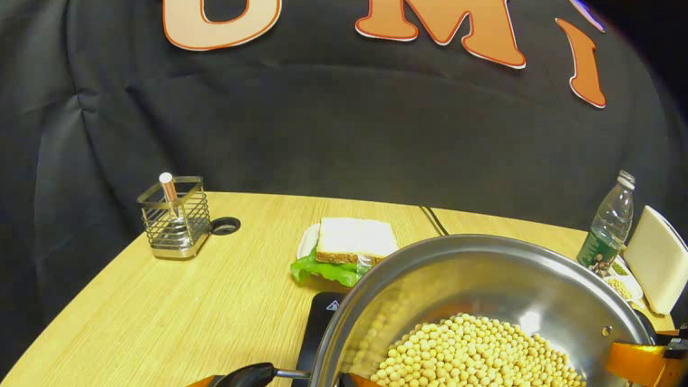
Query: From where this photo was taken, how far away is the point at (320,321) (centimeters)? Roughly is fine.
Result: 22 cm.
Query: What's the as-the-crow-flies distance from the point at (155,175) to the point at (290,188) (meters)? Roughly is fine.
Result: 0.33 m.
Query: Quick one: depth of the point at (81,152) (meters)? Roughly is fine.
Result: 0.44 m.
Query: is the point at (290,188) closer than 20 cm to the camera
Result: No.
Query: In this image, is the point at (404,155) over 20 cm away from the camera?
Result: Yes.
